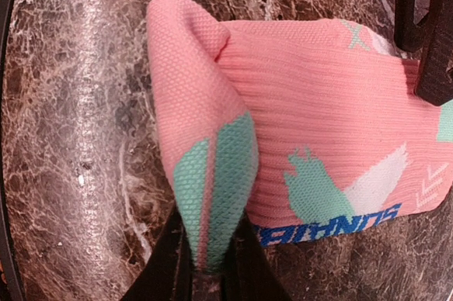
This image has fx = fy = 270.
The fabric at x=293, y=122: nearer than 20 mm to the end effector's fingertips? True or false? False
